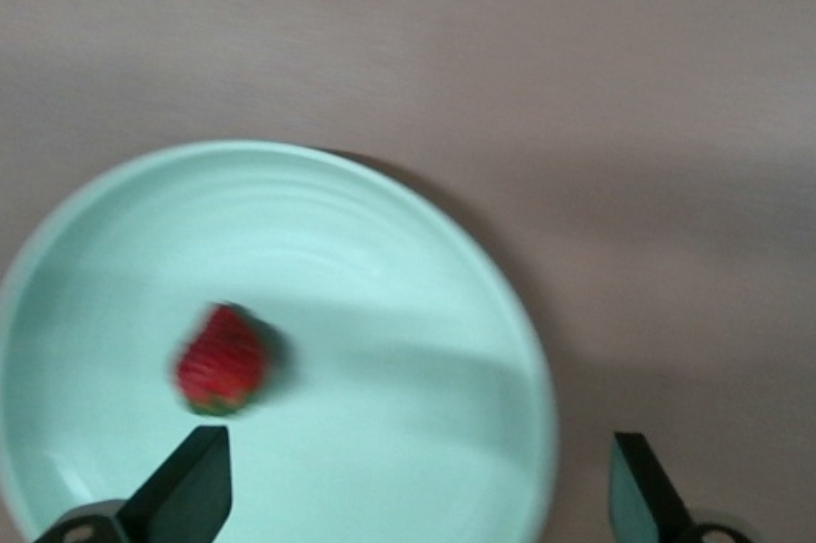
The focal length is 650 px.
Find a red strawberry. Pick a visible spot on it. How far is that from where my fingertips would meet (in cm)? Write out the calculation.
Where the fingertips would meet: at (421, 467), depth ≈ 16.4 cm
Red strawberry: at (220, 367), depth ≈ 21.8 cm
Forward = object depth - fingertip depth = 21.8 - 16.4 = 5.4 cm
Right of the fingertips ≈ -7.1 cm
Down from the fingertips ≈ -1.4 cm
Total distance = sqrt(forward^2 + right^2 + down^2) = sqrt(5.4^2 + (-7.1)^2 + (-1.4)^2) = 9.0 cm
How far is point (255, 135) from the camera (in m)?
0.232
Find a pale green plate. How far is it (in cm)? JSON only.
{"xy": [395, 453], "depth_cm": 23.9}
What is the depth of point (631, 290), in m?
0.228
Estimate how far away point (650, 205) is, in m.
0.224
